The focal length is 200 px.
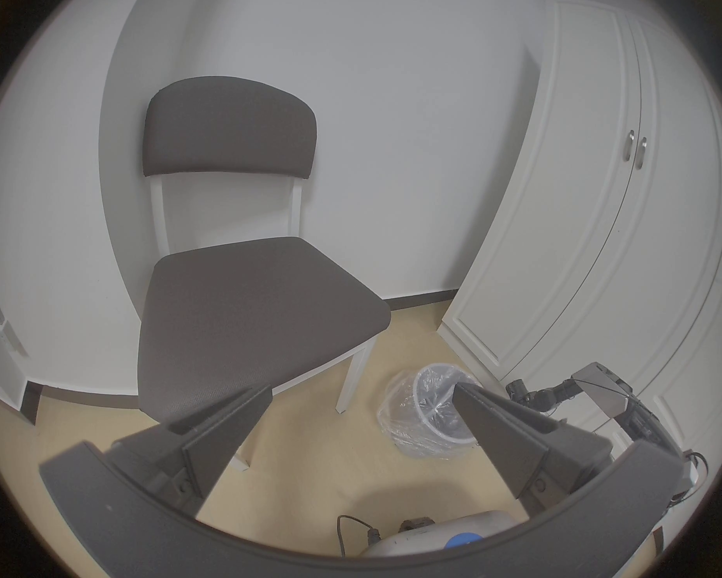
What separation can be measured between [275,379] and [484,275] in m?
0.826

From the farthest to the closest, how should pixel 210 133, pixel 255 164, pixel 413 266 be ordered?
1. pixel 413 266
2. pixel 255 164
3. pixel 210 133

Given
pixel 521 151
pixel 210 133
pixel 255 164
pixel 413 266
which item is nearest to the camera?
pixel 210 133

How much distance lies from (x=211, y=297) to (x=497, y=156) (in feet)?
4.018

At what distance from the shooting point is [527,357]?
23.43 inches

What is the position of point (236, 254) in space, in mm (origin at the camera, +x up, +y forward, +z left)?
(73, 386, 267)

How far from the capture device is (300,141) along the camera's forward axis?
0.399 m

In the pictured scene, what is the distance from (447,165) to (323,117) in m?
0.517

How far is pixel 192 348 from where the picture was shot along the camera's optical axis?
0.192 meters

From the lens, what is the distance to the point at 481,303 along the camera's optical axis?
775 mm

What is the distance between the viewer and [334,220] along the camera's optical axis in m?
0.642

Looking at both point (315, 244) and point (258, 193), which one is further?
point (315, 244)

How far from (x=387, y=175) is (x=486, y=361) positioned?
33.03 inches

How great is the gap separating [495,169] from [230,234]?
1.174m

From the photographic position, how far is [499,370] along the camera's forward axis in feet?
2.293

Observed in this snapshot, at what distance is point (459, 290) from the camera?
870 millimetres

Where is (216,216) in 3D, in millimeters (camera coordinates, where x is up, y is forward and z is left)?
(194, 456, 392)

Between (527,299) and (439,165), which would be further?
(439,165)

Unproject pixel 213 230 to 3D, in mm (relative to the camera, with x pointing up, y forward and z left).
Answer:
(161, 471, 410)

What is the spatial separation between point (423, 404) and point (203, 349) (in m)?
0.555

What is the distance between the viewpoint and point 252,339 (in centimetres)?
23.2

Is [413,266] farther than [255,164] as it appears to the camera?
Yes

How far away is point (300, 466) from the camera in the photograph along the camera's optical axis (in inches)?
16.59
